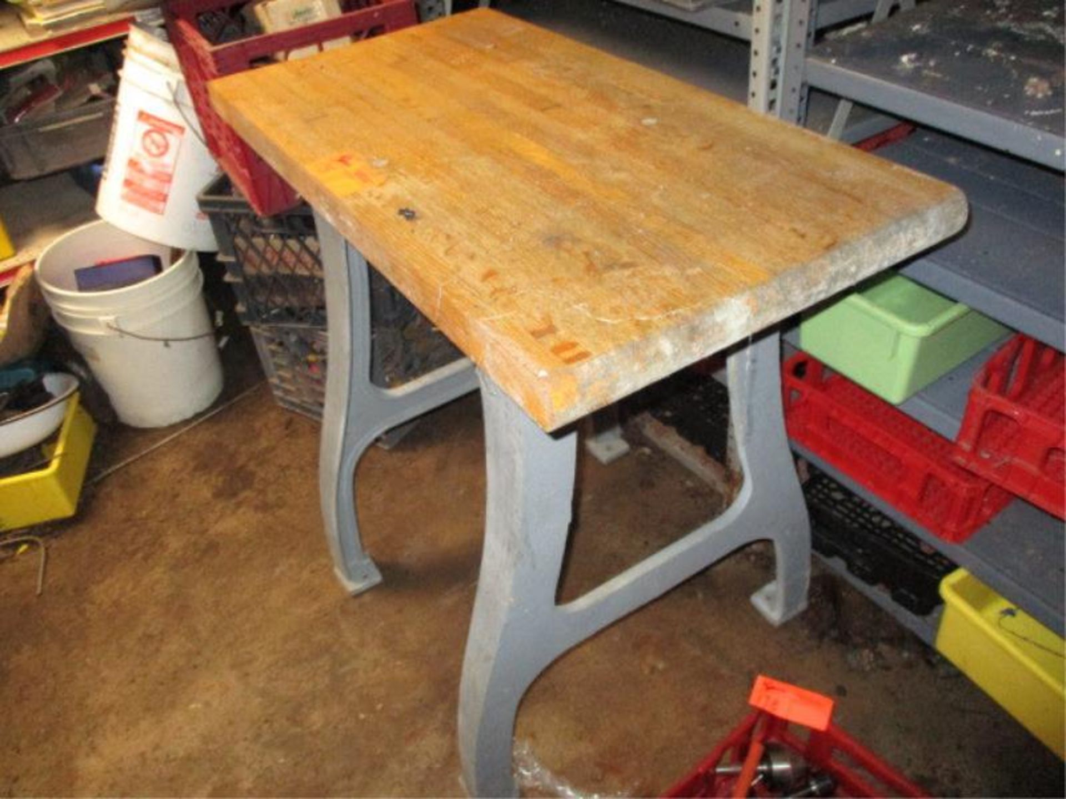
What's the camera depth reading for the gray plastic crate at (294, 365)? About 2.28m from the camera.
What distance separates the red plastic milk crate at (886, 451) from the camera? 1.72m or so.
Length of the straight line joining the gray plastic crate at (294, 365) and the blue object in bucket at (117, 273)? Around 0.36m.
